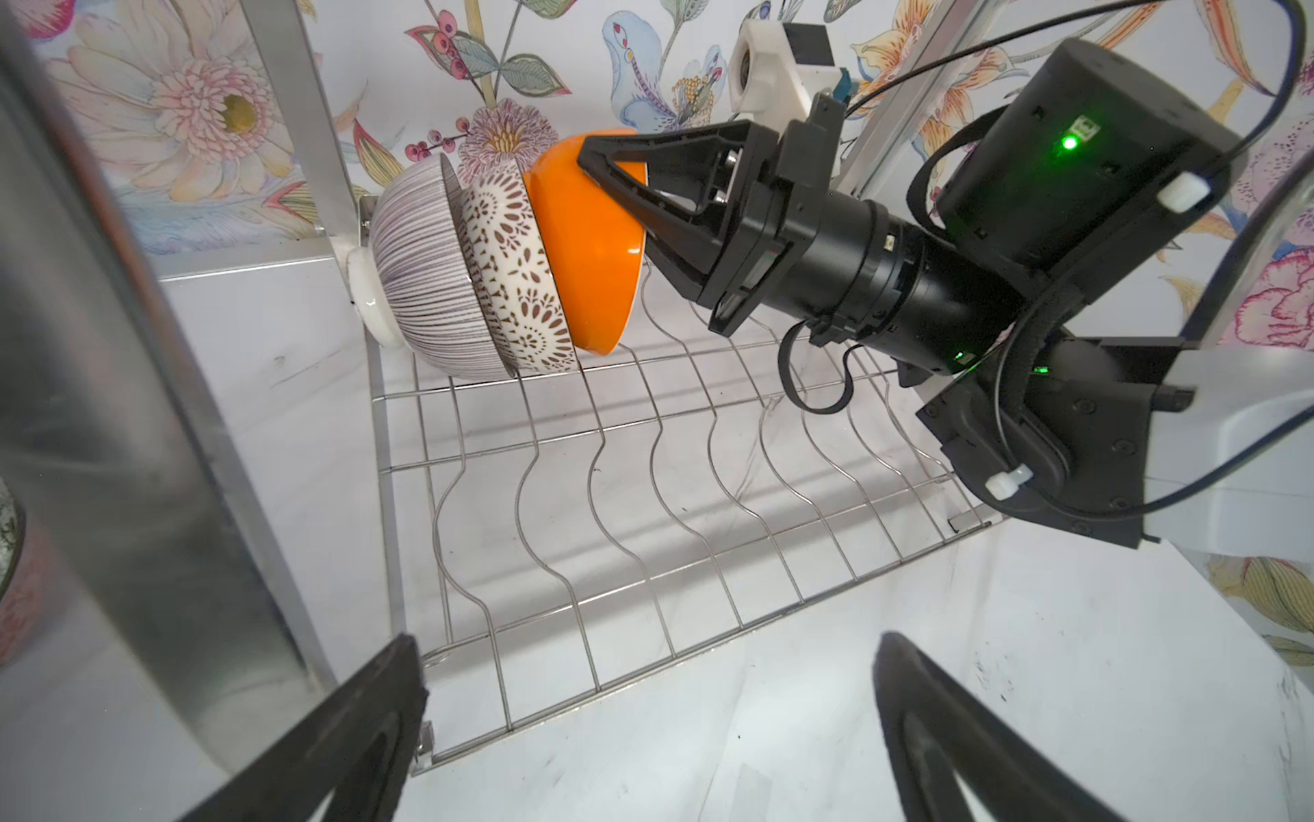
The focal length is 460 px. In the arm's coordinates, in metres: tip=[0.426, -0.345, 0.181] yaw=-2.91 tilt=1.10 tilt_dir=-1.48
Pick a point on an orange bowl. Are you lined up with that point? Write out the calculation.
Orange bowl: pixel (590, 229)
Going straight down, the gripper lands at: (560, 718)
Gap right in the image: about -0.017 m (measured in the arm's xy plane; from this camera angle, the point appears right of the landing spot)
Gap up in the image: about 0.176 m
Image right, in the arm's axes = (cos(yaw), sin(yaw)) = (cos(-2.91), sin(-2.91)) = (-0.973, -0.230)
Image up, in the arm's axes = (-sin(yaw), cos(yaw)) = (0.230, -0.973)
Move = gap right * image right + gap up * image up = -0.017 * (-0.973, -0.230) + 0.176 * (0.230, -0.973) = (0.057, -0.167) m
New position = tip + move = (0.426, -0.345) + (0.057, -0.167) = (0.483, -0.512) m
Length of the move = sqrt(0.057^2 + (-0.167)^2) = 0.176 m
Lined up (within 0.02 m)? 0.176 >= 0.02, so no
